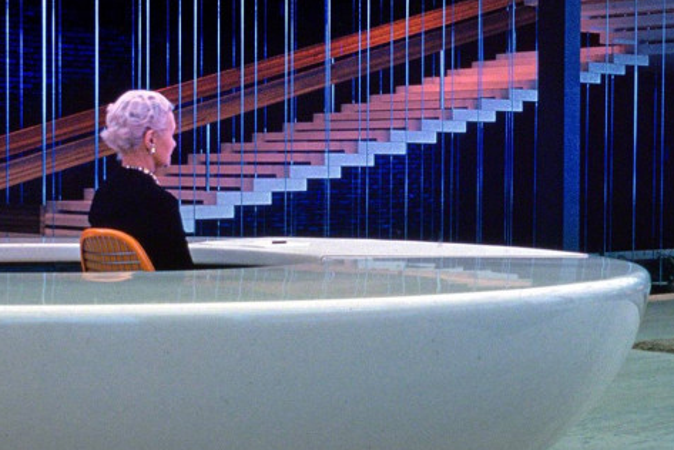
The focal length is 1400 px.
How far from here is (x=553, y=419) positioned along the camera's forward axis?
303 centimetres

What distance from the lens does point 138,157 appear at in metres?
4.32

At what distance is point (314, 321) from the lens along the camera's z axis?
2.47m

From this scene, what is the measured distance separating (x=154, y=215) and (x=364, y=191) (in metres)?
8.70

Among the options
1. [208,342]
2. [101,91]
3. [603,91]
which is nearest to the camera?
[208,342]

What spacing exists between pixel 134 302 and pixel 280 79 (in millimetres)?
9433

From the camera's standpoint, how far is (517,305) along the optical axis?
271cm

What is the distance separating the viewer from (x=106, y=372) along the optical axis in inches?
93.9

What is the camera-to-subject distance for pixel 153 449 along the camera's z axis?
2480 millimetres

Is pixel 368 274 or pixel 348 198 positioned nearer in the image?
pixel 368 274

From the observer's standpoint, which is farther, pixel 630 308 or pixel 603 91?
pixel 603 91

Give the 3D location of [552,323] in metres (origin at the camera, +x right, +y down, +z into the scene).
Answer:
(0.43, 0.20, 2.79)

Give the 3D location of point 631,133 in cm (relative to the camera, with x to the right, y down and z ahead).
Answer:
(291, -91, 1379)

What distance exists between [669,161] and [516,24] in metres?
2.25

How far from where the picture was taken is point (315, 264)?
347cm

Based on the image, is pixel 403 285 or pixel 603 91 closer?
pixel 403 285

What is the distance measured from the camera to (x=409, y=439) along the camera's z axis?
270cm

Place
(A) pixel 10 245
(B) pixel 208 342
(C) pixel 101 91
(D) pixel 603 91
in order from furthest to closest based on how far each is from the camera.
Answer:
(D) pixel 603 91, (C) pixel 101 91, (A) pixel 10 245, (B) pixel 208 342

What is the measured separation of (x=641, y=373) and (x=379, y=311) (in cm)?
492

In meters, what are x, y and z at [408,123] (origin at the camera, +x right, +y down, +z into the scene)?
(0.61, -0.86, 11.87)

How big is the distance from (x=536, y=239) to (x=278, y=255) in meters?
7.64

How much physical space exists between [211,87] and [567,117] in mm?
2881

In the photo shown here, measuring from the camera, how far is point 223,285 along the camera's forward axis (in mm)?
2791
